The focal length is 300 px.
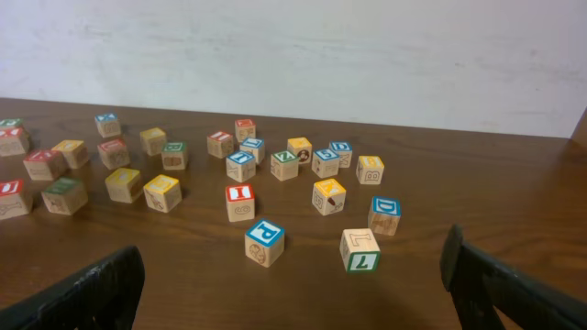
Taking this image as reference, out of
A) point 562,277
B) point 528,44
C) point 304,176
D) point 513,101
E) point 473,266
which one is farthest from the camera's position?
point 513,101

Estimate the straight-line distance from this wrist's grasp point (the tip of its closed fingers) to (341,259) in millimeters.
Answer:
231

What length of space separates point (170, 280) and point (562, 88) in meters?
0.743

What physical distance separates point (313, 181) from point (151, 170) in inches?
9.21

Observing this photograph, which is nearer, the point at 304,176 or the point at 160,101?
the point at 304,176

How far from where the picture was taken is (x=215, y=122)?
0.581 m

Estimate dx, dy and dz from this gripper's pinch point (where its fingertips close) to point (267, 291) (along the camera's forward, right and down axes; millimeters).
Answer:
(179, -21, 84)

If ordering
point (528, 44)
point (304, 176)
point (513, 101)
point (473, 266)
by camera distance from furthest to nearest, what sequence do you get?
point (513, 101) → point (528, 44) → point (304, 176) → point (473, 266)

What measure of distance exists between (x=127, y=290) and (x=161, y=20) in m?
0.571

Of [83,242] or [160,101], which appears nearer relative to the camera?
[83,242]

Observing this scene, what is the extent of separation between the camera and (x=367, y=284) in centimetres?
28.6

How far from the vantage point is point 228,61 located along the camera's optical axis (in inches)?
22.38

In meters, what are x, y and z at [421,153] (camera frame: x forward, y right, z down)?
(0.522, 0.230, -0.018)

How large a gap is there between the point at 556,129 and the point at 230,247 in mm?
699

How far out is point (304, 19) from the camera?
1.723 feet

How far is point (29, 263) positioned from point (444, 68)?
0.666 metres

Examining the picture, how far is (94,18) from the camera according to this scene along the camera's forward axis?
0.539m

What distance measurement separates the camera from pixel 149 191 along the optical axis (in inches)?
13.58

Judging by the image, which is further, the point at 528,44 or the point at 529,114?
the point at 529,114

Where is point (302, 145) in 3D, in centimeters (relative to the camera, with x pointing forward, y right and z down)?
(45.6, 1.8, -2.8)

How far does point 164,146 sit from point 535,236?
0.497 m

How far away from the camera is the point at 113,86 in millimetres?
603

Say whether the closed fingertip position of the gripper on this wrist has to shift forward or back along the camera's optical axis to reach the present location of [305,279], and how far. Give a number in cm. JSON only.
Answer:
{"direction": "forward", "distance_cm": 19.3}

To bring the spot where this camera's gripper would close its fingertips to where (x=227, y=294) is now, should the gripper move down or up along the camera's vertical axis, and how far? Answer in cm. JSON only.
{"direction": "down", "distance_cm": 8.4}

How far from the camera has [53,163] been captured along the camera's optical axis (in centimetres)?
38.9

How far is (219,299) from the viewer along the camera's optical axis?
26.5 cm

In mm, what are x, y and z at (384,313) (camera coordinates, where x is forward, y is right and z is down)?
(261, 83, 133)
